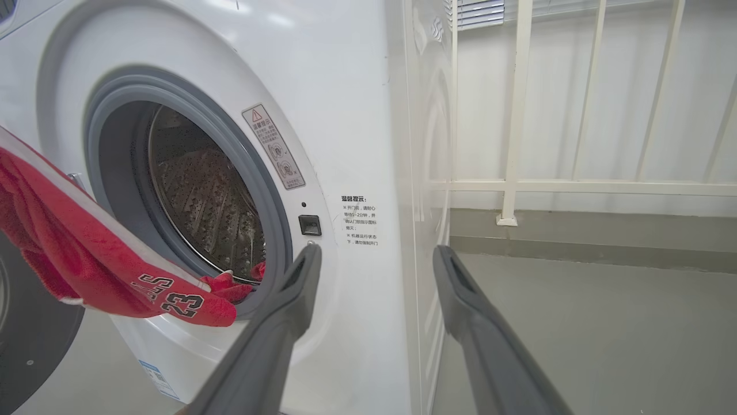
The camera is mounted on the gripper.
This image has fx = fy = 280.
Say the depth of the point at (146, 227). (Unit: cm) Close to 45.8 centimeters.
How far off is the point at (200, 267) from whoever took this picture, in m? It's 0.496 meters away.
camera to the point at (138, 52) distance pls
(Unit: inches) The camera is 10.6 inches from the point at (138, 52).
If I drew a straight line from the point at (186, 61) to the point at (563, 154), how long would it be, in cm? I get 126.8 centimeters.
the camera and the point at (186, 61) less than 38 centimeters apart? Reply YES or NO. YES
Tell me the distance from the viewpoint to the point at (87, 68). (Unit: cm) Its depth is about 30.5 centimeters.
